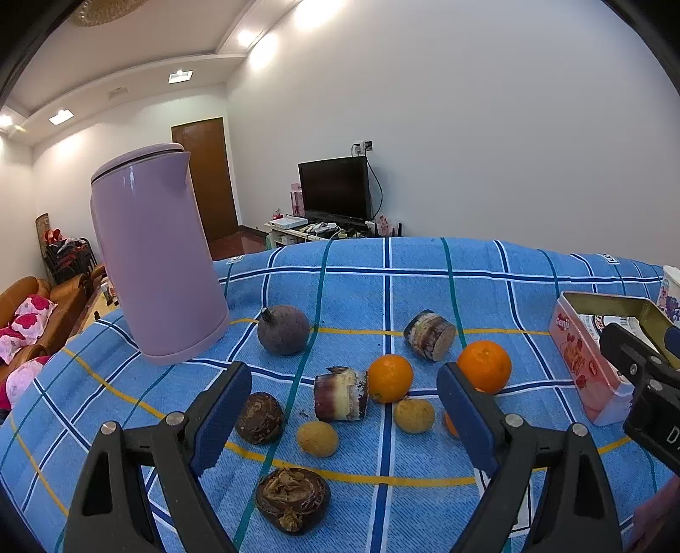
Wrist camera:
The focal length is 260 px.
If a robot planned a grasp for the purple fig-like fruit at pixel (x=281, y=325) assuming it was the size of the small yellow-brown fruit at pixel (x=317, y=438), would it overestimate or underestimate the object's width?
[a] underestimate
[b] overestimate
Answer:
a
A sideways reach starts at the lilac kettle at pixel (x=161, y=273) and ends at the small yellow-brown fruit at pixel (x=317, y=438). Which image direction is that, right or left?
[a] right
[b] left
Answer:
a
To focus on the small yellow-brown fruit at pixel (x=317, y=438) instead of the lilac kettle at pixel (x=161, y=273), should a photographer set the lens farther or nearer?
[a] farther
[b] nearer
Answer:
b
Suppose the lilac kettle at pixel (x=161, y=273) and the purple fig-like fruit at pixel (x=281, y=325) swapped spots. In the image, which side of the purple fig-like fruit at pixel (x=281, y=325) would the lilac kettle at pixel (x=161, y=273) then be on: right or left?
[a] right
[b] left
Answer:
a
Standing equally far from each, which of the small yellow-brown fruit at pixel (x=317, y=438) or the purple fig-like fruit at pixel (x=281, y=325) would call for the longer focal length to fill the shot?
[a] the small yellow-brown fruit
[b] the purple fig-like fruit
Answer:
a
